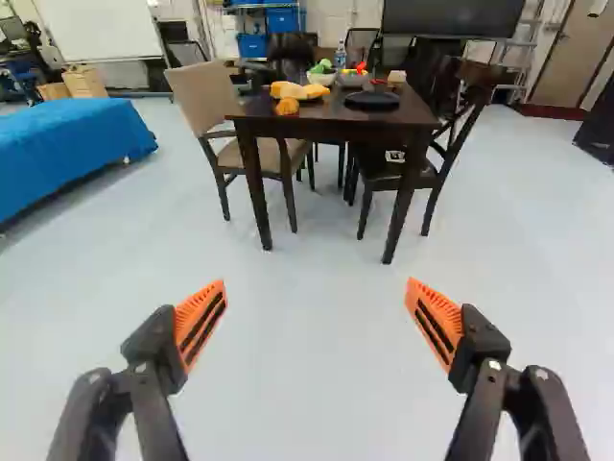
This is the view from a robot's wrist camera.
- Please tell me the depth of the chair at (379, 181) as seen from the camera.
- 1.07 meters
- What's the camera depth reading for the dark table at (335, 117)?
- 0.84 meters
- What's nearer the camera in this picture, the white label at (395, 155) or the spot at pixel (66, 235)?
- the white label at (395, 155)
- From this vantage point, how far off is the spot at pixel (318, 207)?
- 1.65 meters
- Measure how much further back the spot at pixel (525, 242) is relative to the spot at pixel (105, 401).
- 1.31 meters
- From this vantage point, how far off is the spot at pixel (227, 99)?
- 1.30 meters
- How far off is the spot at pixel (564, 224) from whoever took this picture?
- 1.55 meters
